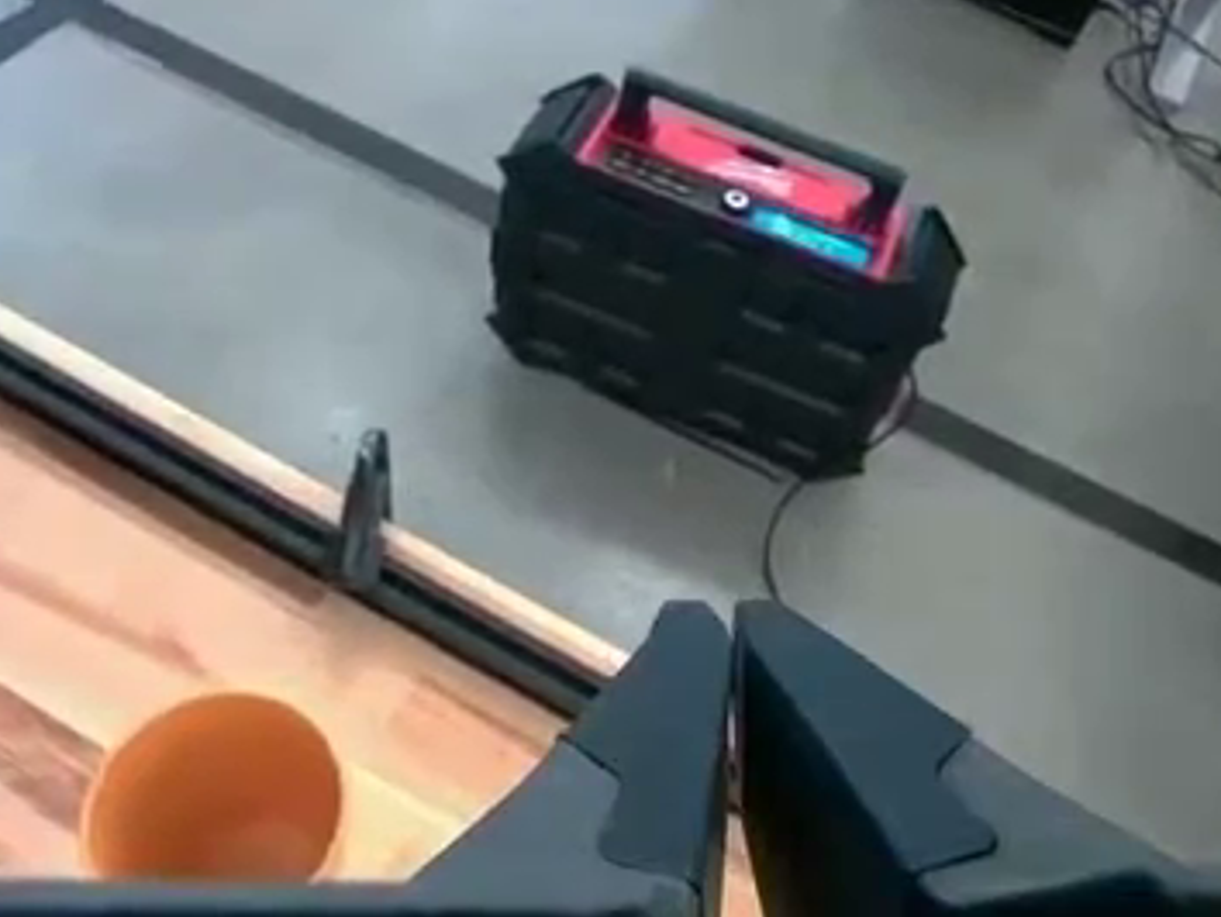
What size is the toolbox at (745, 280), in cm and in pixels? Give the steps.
True span ≈ 51.6 cm
Opposite edges: (506, 185), (919, 350)
Span in the image = √((919 - 506)² + (350 - 185)²) = 445 px
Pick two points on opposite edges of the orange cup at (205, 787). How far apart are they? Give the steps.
True span ≈ 7.5 cm
Opposite edges: (91, 787), (339, 787)
Span in the image = 339 - 91 = 248 px
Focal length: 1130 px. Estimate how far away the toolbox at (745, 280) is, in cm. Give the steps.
Distance from the camera = focal length · true span / span in the image = 1130 · 51.6 / 445 = 131.0 cm
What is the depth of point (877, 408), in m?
1.385
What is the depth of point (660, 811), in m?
0.065
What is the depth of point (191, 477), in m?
0.507
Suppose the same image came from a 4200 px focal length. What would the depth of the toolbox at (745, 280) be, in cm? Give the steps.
Distance from the camera = focal length · true span / span in the image = 4200 · 51.6 / 445 = 487.0 cm
